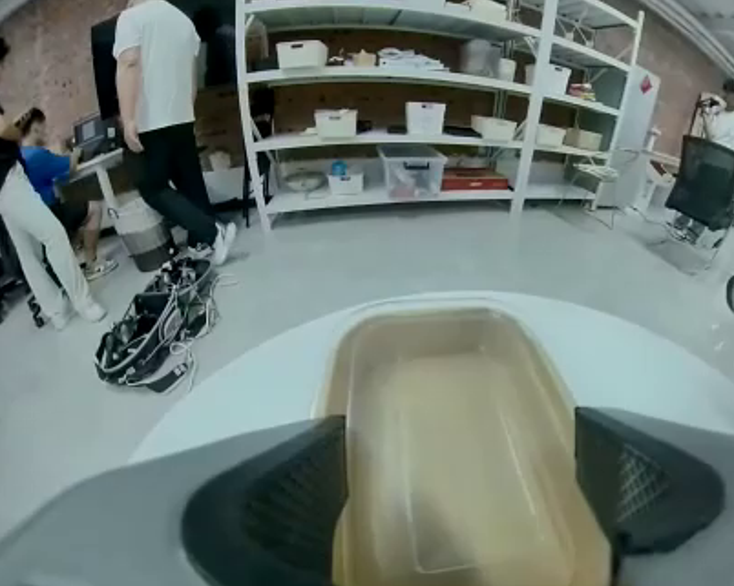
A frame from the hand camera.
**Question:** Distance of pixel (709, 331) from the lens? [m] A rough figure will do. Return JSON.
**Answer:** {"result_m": 0.73}

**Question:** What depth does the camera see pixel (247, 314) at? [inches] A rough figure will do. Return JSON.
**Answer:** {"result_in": 51}

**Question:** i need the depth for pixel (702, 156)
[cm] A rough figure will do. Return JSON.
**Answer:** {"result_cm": 78}

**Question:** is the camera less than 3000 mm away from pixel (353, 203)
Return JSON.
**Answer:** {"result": true}

